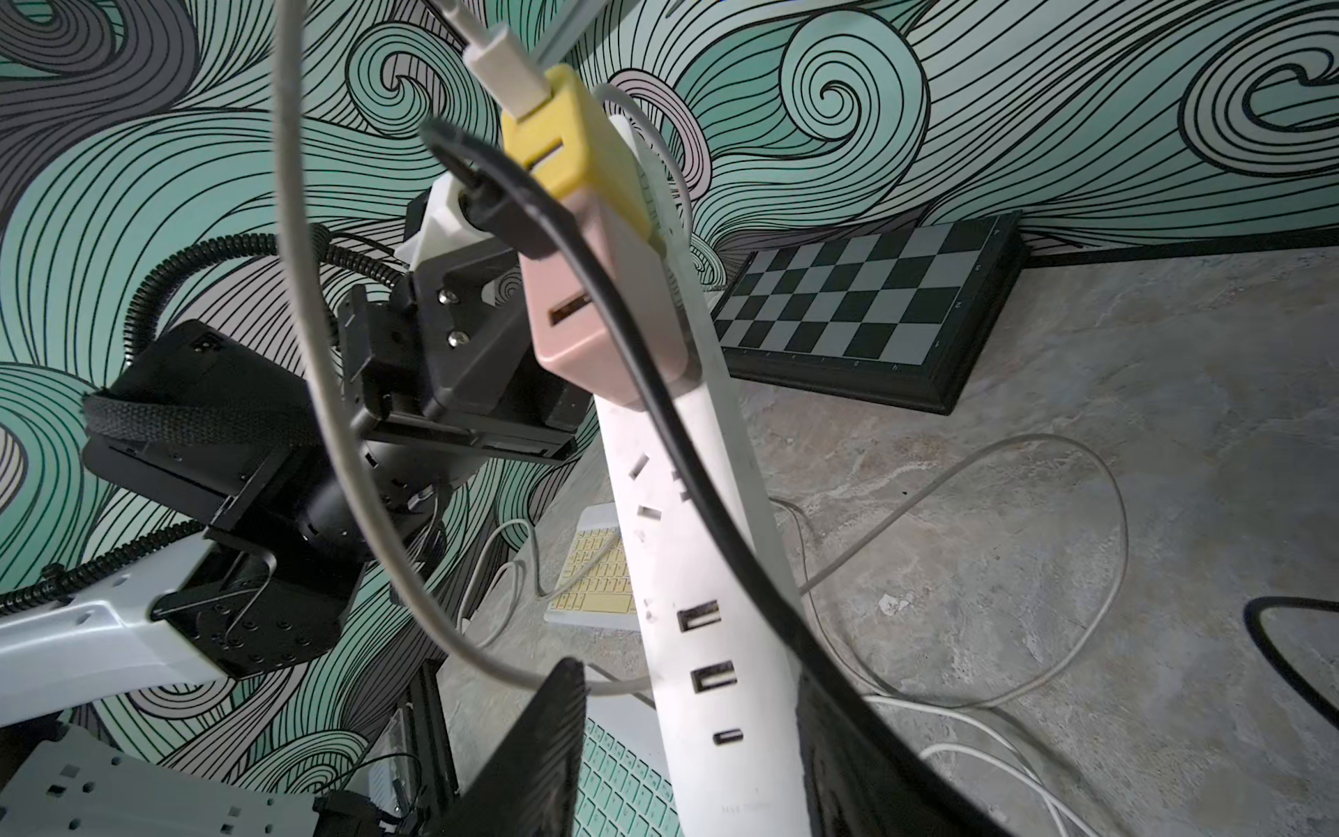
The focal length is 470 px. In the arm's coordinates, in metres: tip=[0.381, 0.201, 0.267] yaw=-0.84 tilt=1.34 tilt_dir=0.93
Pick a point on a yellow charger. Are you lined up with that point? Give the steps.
Yellow charger: at (572, 146)
Spot straight below the gripper: (762, 719)
Offset right in the picture: about 0.018 m, after correcting for the viewing angle (in raw pixels, the point is left of the landing spot)
Offset up in the picture: about 0.095 m
Picture right, in the arm's axes = (cos(yaw), sin(yaw)) = (cos(-0.84), sin(-0.84)) = (0.667, -0.745)
Picture up, in the arm's axes = (-sin(yaw), cos(yaw)) = (0.745, 0.667)
Move = offset right * picture right + offset up * picture up = 0.018 * (0.667, -0.745) + 0.095 * (0.745, 0.667) = (0.083, 0.050) m
New position = tip + move = (0.381, 0.201) + (0.083, 0.050) = (0.464, 0.251) m
Length of the move = sqrt(0.083^2 + 0.050^2) = 0.097 m
Lined up (within 0.02 m)? 0.097 >= 0.02, so no
